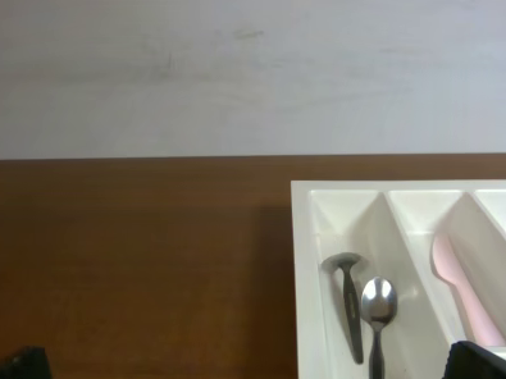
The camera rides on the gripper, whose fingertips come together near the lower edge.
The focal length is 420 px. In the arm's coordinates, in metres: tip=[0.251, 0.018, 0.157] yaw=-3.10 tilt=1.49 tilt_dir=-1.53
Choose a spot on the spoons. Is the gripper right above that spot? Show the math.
Spoons: pixel (378, 300)
Spot straight below the gripper: below the picture
Error right in the picture ~ 0.096 m
Error up in the picture ~ 0.181 m
Picture right, in the arm's axes = (cos(yaw), sin(yaw)) = (cos(-3.10), sin(-3.10)) = (-0.999, -0.042)
Picture up, in the arm's axes = (-sin(yaw), cos(yaw)) = (0.042, -0.999)
Move = error right * picture right + error up * picture up = 0.096 * (-0.999, -0.042) + 0.181 * (0.042, -0.999) = (-0.088, -0.185) m
Goal = tip + move = (0.251, 0.018) + (-0.088, -0.185) = (0.163, -0.167) m
Length of the move = sqrt((-0.088)**2 + (-0.185)**2) = 0.205 m
Lined up (within 0.02 m)? 0.205 >= 0.02, so no
